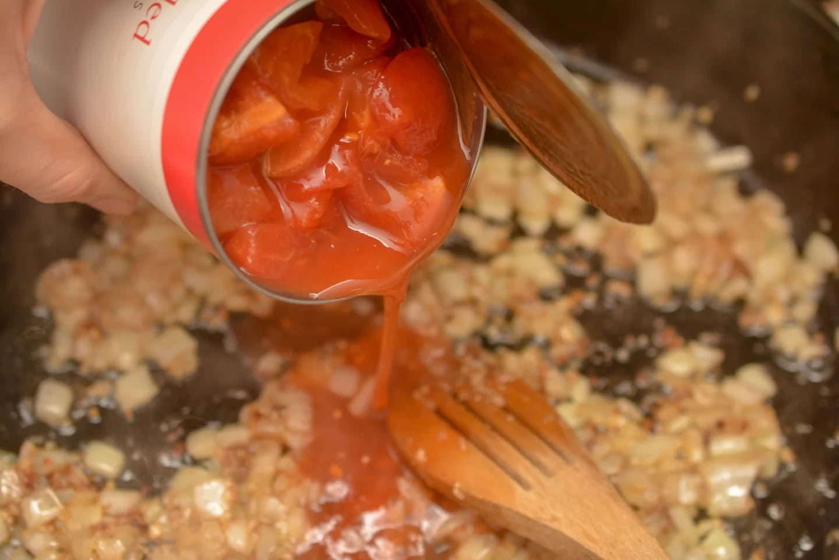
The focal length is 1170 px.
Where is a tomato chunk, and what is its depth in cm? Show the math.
Position in the image: (413, 101)
Edge pixels: (409, 51), (418, 153)
Apparent span = √((418 − 409)² + (153 − 51)²) = 102 px
Physical span ≈ 2.7 cm
Depth = focal length × physical span ÷ apparent span = 1170 × 2.7 ÷ 102 = 31.0 cm
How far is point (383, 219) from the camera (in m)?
0.316
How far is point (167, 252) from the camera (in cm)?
40.4
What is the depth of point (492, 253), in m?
0.419
